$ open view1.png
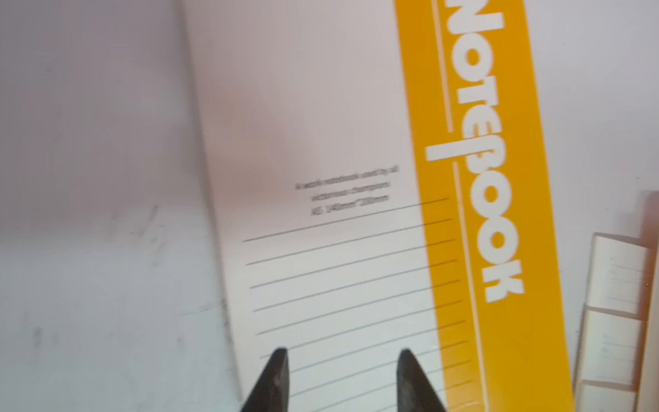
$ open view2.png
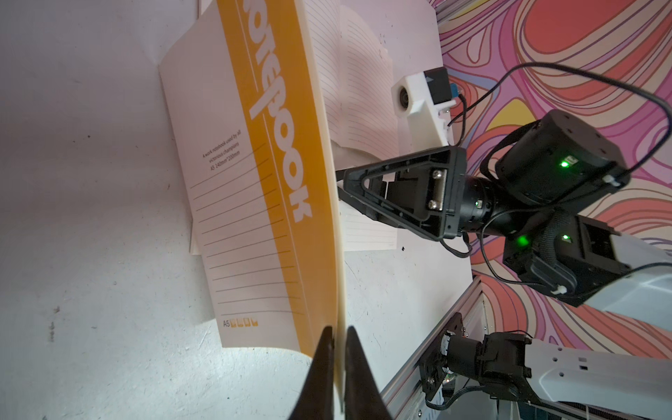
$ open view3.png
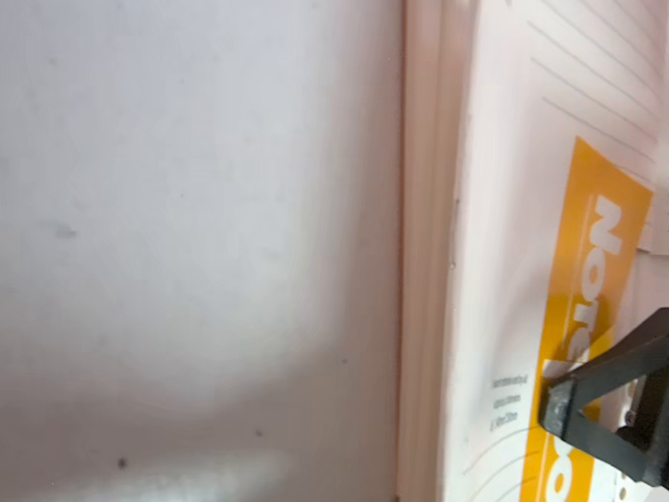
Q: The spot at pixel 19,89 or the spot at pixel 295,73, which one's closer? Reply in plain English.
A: the spot at pixel 19,89
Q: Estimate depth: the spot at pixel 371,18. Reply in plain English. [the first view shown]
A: 5.9 inches.
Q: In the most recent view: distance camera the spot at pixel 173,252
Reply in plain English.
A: Looks like 3.3 inches.
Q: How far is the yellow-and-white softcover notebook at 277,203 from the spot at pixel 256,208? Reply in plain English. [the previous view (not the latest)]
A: ~0.8 inches
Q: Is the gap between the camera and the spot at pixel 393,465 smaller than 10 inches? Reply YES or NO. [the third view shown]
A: YES
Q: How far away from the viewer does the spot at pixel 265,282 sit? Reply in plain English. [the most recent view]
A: I'd say 3.7 inches.
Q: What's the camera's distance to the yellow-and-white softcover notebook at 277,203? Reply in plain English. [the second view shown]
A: 4.5 inches from the camera.
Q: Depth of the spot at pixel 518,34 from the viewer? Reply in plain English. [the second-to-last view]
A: Depth: 22.5 inches.
